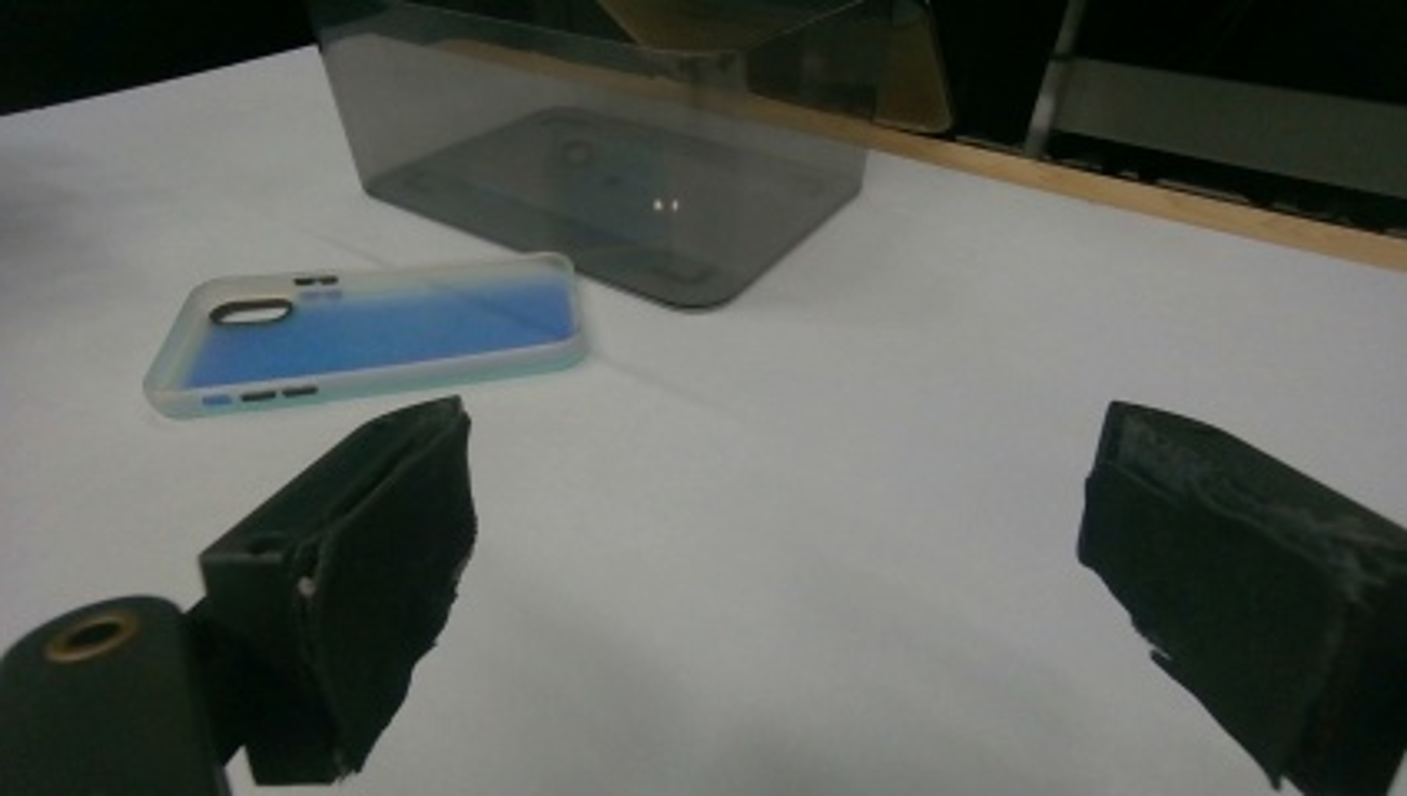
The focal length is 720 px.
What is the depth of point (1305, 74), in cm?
142.2
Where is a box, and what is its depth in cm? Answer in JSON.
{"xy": [658, 160], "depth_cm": 25.4}
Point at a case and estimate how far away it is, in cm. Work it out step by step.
Pixel: (290, 339)
Opposite edges: (160, 353), (575, 303)
Size in the image = √((575 − 160)² + (353 − 303)²) = 418 px
True size ≈ 15.3 cm
Distance = focal length × true size / size in the image = 720 × 15.3 / 418 = 26.4 cm
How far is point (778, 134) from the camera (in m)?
0.278
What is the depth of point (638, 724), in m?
0.162
